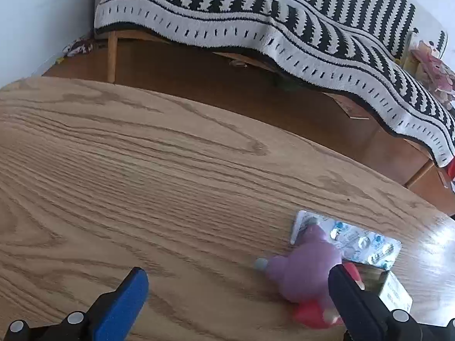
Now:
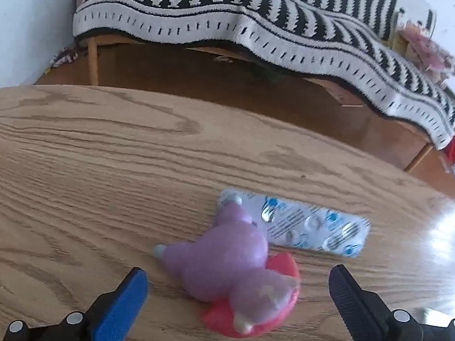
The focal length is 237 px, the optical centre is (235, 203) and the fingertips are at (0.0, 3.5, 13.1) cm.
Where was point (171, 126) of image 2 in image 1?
[242, 146]
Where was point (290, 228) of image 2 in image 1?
[348, 246]
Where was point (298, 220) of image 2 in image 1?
[355, 240]
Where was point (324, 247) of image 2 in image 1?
[369, 261]
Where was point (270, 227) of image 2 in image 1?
[335, 244]
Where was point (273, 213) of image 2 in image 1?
[339, 233]
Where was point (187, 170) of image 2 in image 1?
[264, 191]
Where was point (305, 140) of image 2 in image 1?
[347, 167]
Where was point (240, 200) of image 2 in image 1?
[319, 222]
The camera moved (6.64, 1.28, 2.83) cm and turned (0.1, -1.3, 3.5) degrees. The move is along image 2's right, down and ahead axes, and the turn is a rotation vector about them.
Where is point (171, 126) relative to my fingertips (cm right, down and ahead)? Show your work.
In image 1: (242, 146)
Lens distortion: small
Without the rotation = (242, 146) rotated by (-0.1, 1.3, -3.5) degrees = (244, 146)
Shift in x = 244 - 171 = 73 px
Pixels from centre = 244 - 235 = 9 px
Depth = (focal length × move right - pixels from centre × move ahead) / shift = (237 × 6.64 - 9 × 2.83) / 73 = (1573.68 - 25.47) / 73 = 1548.21 / 73 = 21.2 cm
Right of the camera ≈ -6.1 cm
Down from the camera ≈ -7.3 cm
Offset = (right, down, depth) - fingertips = (-6.1, -7.3, 21.2) - (0.0, 3.5, 13.1) = (-6.1, -10.8, 8.1) cm
Between the fingers? no
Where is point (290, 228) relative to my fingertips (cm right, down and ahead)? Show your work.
In image 1: (348, 246)
Lens distortion: too large to triangulate
Depth by eye ≈ 15.0 cm
Right of the camera = (x - centre x) × depth / focal length = (290 - 235) × 15.0 / 237 = 3.5 cm
Down from the camera = (y - centre y) × depth / focal length = (228 - 203) × 15.0 / 237 = 1.6 cm
Offset = (right, down, depth) - fingertips = (3.5, 1.6, 15.0) - (0.0, 3.5, 13.1) = (3.5, -1.9, 1.9) cm
Between the fingers? no
